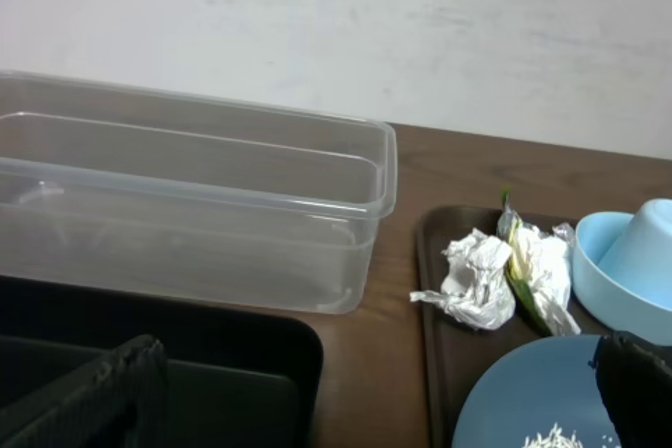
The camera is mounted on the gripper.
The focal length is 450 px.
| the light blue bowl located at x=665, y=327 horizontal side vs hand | Right. |
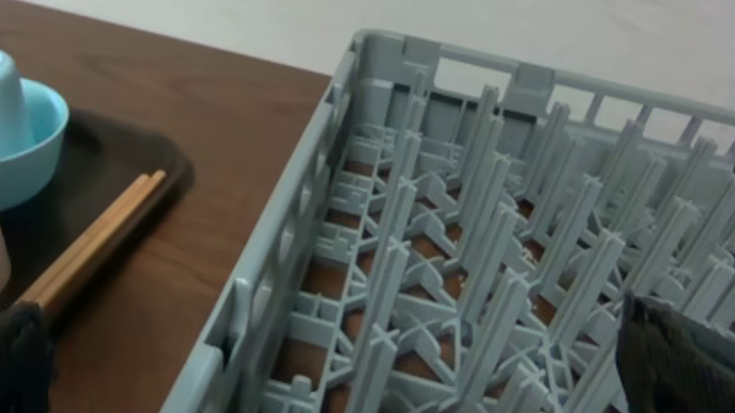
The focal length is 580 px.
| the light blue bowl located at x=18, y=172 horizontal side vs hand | Left. |
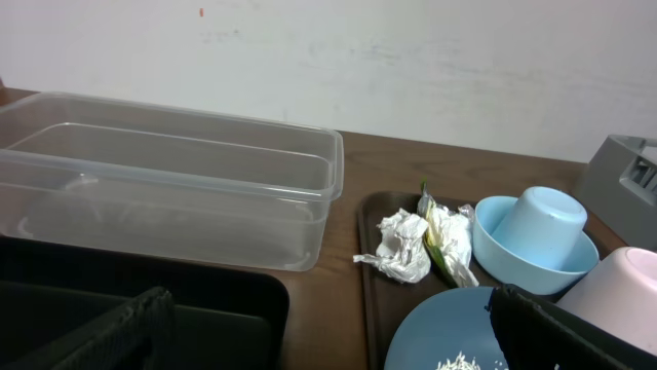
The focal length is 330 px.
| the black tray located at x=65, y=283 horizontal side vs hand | Left. |
